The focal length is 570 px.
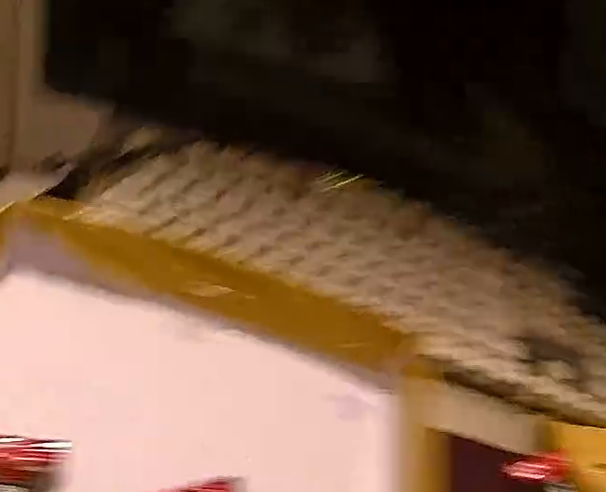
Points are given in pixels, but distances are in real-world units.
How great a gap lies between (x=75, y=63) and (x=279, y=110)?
0.147 m

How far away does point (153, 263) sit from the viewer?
0.958ft

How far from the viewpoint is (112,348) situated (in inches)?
10.39

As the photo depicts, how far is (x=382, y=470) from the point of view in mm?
261

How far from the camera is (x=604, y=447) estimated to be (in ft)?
1.016

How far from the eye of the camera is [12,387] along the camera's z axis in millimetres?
223

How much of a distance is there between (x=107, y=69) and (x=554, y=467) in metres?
0.385

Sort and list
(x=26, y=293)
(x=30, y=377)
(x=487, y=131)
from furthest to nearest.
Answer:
(x=487, y=131)
(x=26, y=293)
(x=30, y=377)

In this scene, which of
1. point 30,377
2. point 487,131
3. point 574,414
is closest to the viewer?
point 30,377

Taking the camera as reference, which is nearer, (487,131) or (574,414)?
(574,414)

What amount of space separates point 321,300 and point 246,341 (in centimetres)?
4.6

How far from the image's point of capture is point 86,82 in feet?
1.258

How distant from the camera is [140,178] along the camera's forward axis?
0.349m

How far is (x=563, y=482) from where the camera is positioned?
28.8cm

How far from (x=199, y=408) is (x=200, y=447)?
0.022m

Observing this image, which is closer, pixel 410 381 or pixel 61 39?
pixel 410 381

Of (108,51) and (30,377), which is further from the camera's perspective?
(108,51)

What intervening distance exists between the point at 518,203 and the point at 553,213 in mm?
32

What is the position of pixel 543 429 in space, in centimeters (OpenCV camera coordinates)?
(16.2, 10.6, 33.7)

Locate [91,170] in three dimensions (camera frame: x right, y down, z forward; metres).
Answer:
(-0.131, -0.052, 0.346)

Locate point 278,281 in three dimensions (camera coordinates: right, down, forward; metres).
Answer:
(-0.013, 0.018, 0.294)

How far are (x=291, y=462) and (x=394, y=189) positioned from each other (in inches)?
9.38

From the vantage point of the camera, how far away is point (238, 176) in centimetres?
37.9
